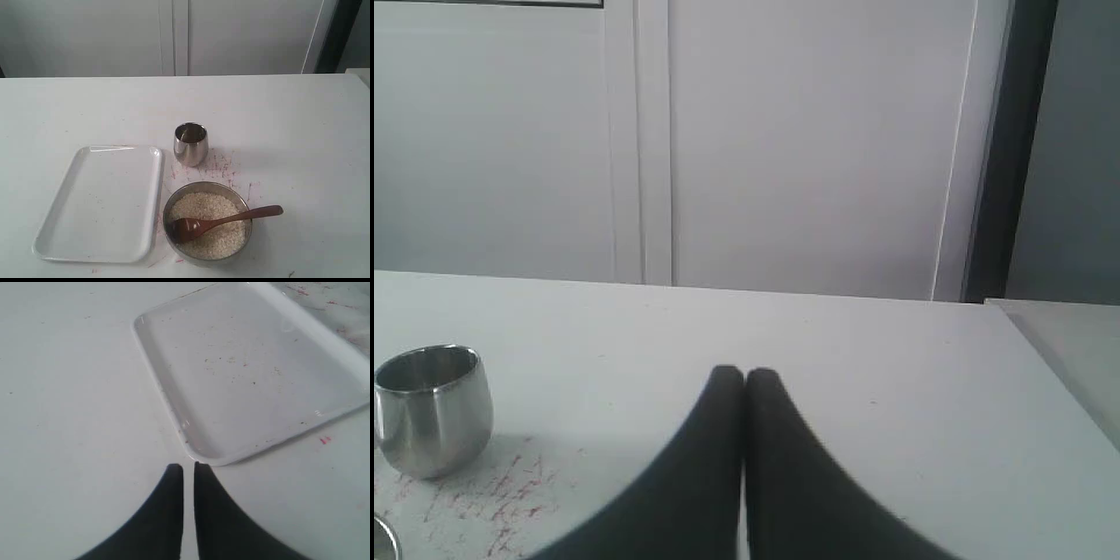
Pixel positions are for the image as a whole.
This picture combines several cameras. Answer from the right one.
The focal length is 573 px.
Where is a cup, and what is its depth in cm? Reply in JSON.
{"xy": [433, 409], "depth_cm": 39.0}
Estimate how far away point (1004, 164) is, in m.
1.086
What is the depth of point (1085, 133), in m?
0.964
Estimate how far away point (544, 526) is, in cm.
39.0
